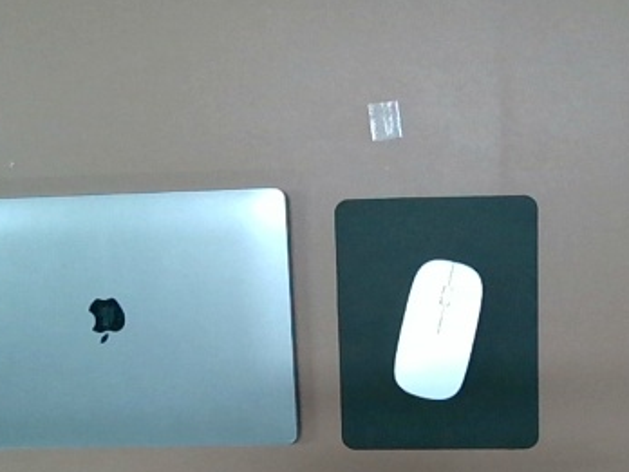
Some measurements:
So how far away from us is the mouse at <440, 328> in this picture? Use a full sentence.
The mouse at <440, 328> sits 54.5 cm from the camera.
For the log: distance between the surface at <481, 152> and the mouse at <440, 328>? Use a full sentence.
The distance of the surface at <481, 152> from the mouse at <440, 328> is about 14.3 cm.
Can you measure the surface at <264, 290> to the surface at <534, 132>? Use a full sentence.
The Euclidean distance from the surface at <264, 290> to the surface at <534, 132> measures 25.0 cm.
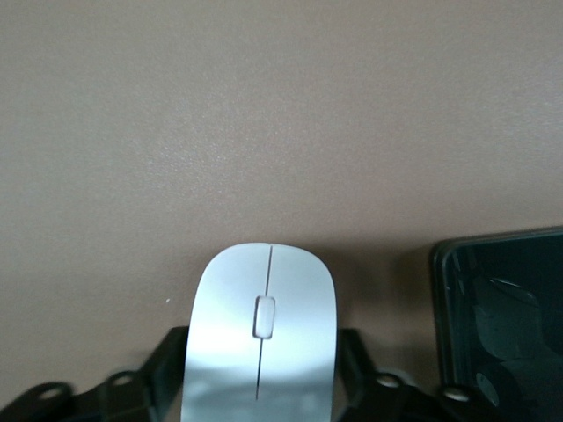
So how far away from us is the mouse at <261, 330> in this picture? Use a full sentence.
The mouse at <261, 330> sits 12.6 cm from the camera.
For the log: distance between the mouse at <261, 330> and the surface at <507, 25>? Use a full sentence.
The distance of the mouse at <261, 330> from the surface at <507, 25> is about 16.0 cm.
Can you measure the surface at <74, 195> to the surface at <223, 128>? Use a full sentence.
The Euclidean distance from the surface at <74, 195> to the surface at <223, 128> measures 7.2 cm.
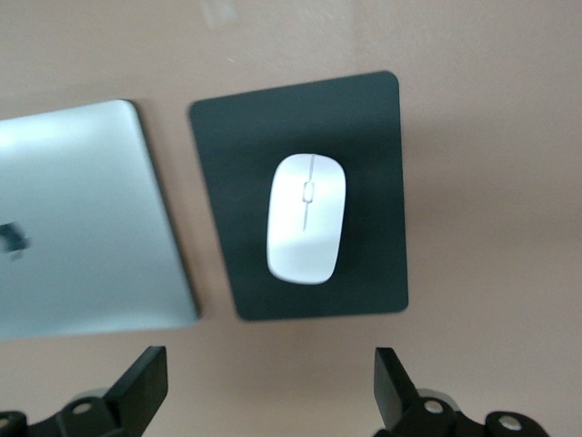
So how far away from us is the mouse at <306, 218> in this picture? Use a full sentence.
The mouse at <306, 218> sits 28.0 cm from the camera.
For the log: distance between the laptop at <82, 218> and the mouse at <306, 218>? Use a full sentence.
The distance of the laptop at <82, 218> from the mouse at <306, 218> is about 19.9 cm.
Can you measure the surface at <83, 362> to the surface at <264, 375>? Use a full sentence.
The Euclidean distance from the surface at <83, 362> to the surface at <264, 375> measures 20.3 cm.
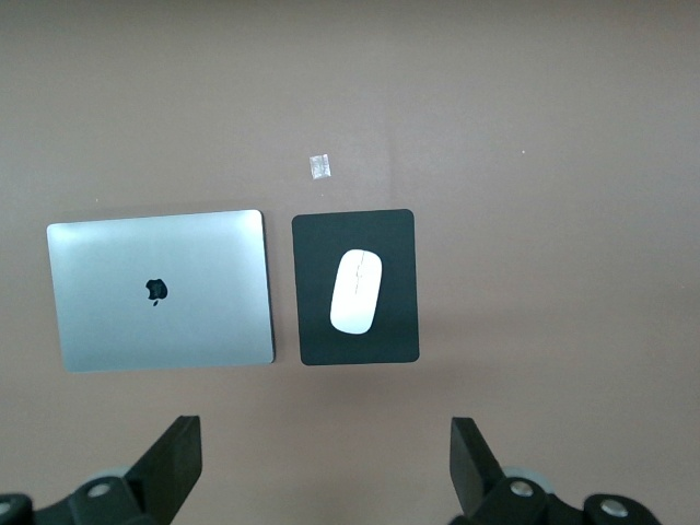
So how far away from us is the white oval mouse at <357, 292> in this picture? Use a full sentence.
The white oval mouse at <357, 292> sits 55.8 cm from the camera.
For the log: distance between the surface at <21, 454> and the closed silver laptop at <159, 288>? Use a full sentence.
The distance of the surface at <21, 454> from the closed silver laptop at <159, 288> is about 34.2 cm.
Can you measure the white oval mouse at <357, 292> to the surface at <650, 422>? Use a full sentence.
The Euclidean distance from the white oval mouse at <357, 292> to the surface at <650, 422> measures 43.5 cm.
